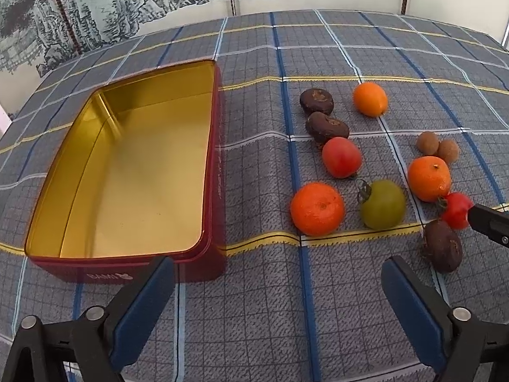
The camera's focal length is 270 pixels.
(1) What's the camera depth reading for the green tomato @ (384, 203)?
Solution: 17.8 cm
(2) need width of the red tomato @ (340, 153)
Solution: 3.0 cm
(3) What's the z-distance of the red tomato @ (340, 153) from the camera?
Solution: 21.0 cm
